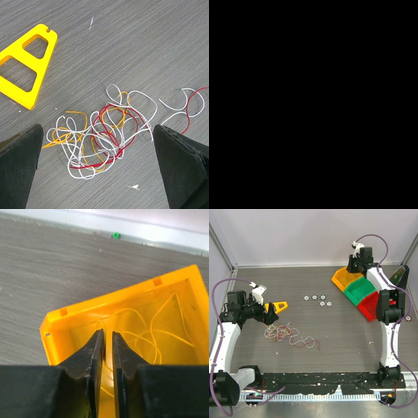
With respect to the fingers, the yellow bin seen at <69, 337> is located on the left.
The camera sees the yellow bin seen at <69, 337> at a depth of 24.4 cm.
